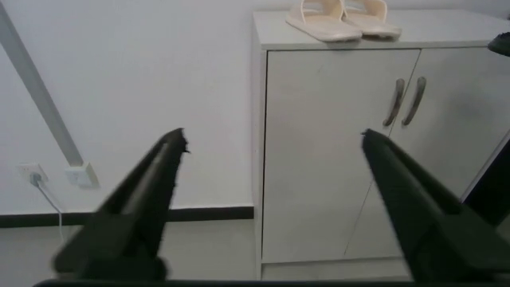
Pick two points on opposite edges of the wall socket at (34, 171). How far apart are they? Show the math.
Real size ≈ 8.1 cm
Edge pixels: (19, 172), (43, 171)
Size in the image = √((43 − 19)² + (172 − 171)²) = 24 px
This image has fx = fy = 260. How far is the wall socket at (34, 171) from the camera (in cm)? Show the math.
Depth = focal length × real size / size in the image = 260 × 8.1 / 24 = 87.8 cm
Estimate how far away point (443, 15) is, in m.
0.650
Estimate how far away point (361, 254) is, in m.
0.881
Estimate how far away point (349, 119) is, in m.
0.532
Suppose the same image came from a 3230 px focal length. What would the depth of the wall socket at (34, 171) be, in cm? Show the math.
Depth = focal length × real size / size in the image = 3230 × 8.1 / 24 = 1090.1 cm
